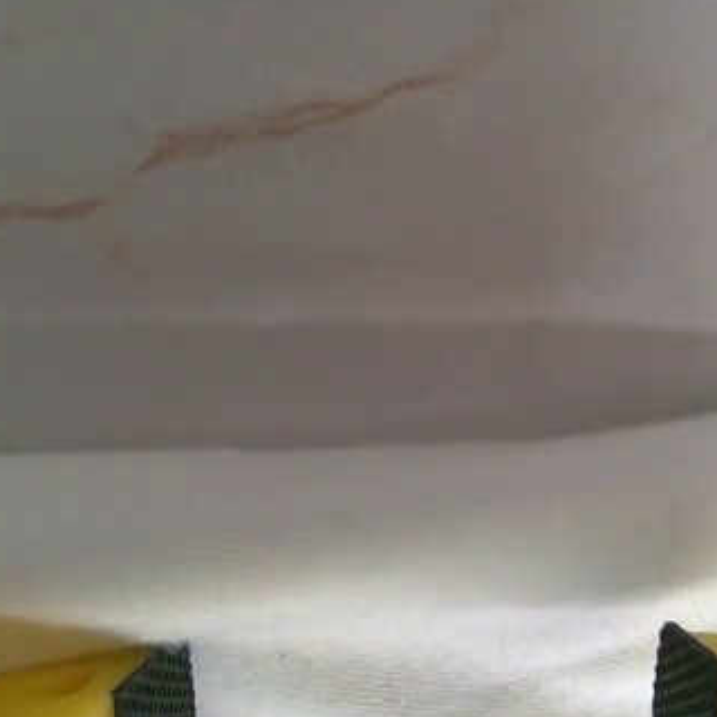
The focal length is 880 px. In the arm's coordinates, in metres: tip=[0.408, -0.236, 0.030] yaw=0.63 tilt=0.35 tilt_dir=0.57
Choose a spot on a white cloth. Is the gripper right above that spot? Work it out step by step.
White cloth: pixel (424, 624)
Where the gripper would land: (395, 631)
Error right in the picture ~ 0.004 m
Error up in the picture ~ 0.000 m
Picture right, in the arm's axes = (cos(yaw), sin(yaw)) = (cos(0.63), sin(0.63)) = (0.808, 0.589)
Picture up, in the arm's axes = (-sin(yaw), cos(yaw)) = (-0.589, 0.808)
Move = error right * picture right + error up * picture up = 0.004 * (0.808, 0.589) + 0.000 * (-0.589, 0.808) = (0.003, 0.002) m
Goal = tip + move = (0.408, -0.236) + (0.003, 0.002) = (0.411, -0.234) m
Distance to move = sqrt(0.003**2 + 0.002**2) = 0.004 m
Lined up (within 0.02 m)? 0.004 < 0.02, so yes
